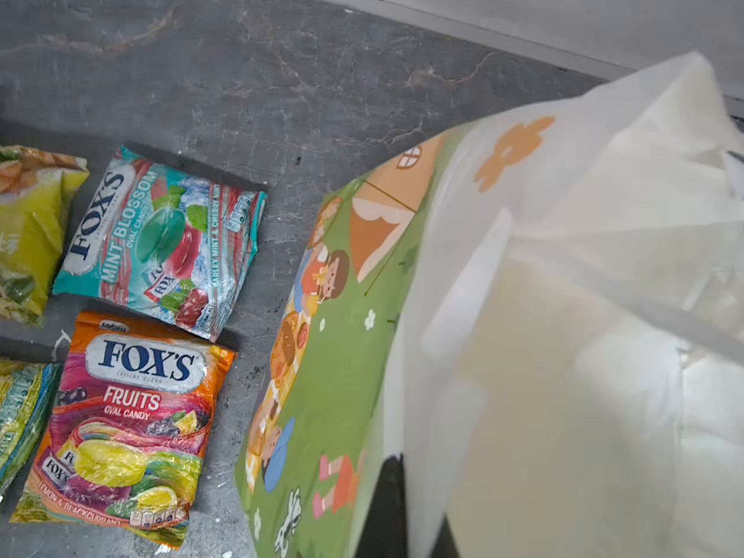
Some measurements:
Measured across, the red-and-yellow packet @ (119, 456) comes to 121 mm.
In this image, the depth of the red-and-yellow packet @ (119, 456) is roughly 309 mm.
